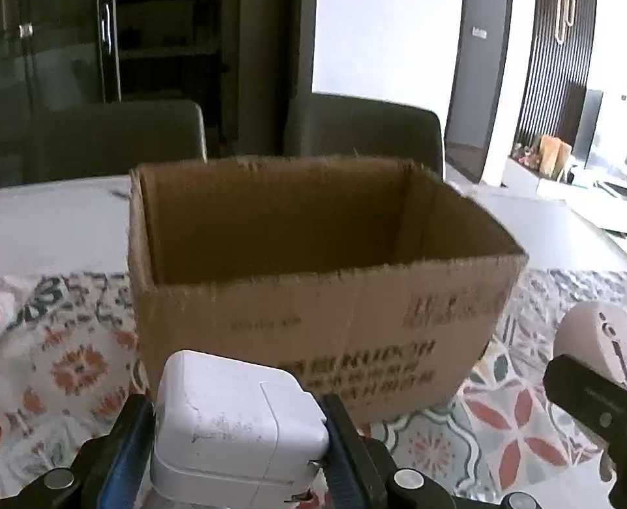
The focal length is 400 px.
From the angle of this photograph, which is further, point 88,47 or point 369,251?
point 88,47

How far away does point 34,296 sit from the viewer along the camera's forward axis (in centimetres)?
34.9

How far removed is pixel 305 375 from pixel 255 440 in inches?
5.21

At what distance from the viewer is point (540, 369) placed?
1.190 feet

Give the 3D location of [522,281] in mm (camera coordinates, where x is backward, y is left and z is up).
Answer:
(-502, -292, -29)

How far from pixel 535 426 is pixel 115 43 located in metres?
1.626

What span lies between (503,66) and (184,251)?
3120mm

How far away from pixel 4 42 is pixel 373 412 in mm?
1763

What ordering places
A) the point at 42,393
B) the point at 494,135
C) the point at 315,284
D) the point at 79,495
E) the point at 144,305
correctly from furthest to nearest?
the point at 494,135, the point at 42,393, the point at 315,284, the point at 144,305, the point at 79,495

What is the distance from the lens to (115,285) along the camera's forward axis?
384 millimetres

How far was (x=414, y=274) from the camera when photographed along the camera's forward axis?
0.648 feet

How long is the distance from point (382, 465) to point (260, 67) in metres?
1.690

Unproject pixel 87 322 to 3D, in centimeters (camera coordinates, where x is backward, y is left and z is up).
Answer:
(-33.1, 21.3, -6.2)

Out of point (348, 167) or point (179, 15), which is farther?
point (179, 15)

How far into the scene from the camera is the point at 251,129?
1679 millimetres

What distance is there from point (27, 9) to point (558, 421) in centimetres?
186.5

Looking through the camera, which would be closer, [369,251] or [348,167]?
[348,167]

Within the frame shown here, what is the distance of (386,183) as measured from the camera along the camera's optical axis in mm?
340

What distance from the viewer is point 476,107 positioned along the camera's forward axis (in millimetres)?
3333

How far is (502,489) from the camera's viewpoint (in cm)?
24.6

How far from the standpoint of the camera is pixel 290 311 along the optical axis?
183 mm

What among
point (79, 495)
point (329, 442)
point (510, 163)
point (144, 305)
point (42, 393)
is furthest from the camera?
point (510, 163)

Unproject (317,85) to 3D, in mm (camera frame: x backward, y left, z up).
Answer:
(-1417, -36, 636)
